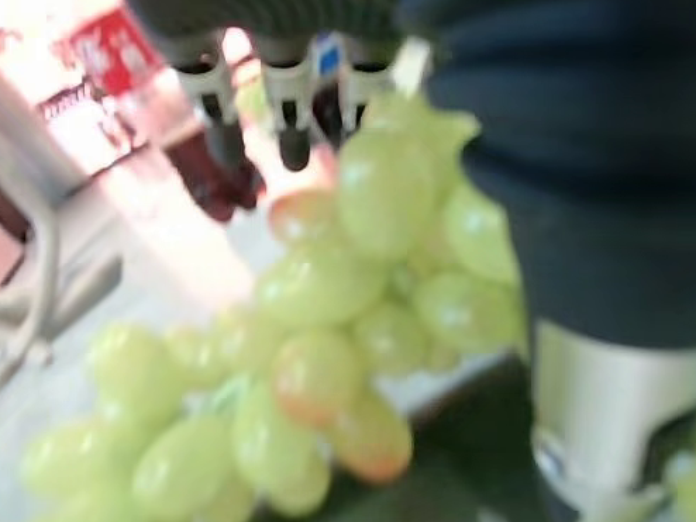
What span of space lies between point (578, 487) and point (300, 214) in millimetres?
84

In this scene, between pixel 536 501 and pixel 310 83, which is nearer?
pixel 536 501

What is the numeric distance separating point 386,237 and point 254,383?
0.052 metres

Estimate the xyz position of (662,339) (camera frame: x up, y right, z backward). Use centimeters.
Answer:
(-0.9, 3.7, -5.4)

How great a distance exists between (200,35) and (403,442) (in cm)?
10.5

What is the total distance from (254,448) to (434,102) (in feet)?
0.281

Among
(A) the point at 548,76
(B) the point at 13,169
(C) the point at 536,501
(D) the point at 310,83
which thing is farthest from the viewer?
(B) the point at 13,169

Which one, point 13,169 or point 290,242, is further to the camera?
point 13,169

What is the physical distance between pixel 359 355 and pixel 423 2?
78 millimetres

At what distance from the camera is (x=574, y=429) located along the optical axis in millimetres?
67

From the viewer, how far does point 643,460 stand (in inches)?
2.53

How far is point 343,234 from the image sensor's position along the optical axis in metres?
0.109

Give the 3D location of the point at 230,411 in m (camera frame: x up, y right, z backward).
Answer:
(-0.040, -0.031, -0.114)

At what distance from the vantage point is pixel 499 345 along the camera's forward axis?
0.334 ft

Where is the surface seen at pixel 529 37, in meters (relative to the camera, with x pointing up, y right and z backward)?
(0.024, 0.019, -0.048)

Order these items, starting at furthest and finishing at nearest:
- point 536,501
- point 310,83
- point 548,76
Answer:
point 310,83 → point 536,501 → point 548,76

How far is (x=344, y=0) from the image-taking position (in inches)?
3.08

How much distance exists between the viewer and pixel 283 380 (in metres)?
0.101

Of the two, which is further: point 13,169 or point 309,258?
point 13,169

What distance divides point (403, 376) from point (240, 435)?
0.043 meters

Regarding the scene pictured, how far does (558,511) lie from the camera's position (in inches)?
3.19

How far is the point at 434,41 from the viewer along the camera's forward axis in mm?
61

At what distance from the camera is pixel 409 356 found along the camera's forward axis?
108 millimetres
